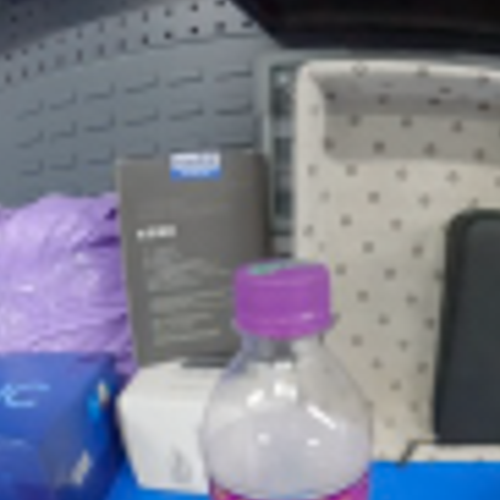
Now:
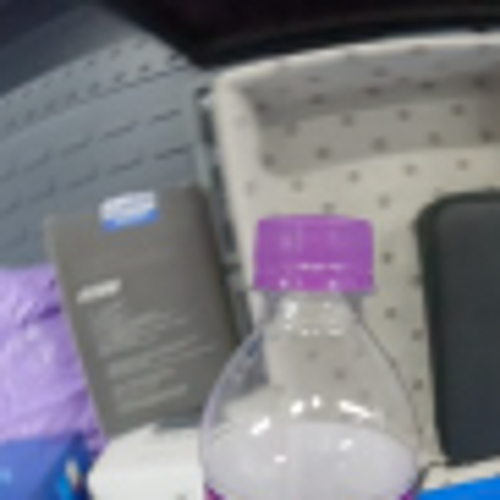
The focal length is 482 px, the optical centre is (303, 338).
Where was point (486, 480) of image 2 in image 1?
[465, 463]
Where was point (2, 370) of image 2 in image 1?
[47, 288]
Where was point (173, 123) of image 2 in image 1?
[239, 84]
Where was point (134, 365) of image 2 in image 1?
[175, 304]
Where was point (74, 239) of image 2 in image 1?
[141, 182]
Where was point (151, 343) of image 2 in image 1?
[194, 287]
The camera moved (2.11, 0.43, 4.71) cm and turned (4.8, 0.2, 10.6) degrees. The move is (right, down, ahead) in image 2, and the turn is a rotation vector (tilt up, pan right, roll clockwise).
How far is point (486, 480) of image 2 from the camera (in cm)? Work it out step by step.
In image 1: (465, 463)
Lens distortion: too large to triangulate
Depth by eye ~ 37.2 cm
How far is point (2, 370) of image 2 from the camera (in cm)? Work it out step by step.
In image 1: (47, 288)
Lens distortion: too large to triangulate
Depth by eye ~ 38.6 cm
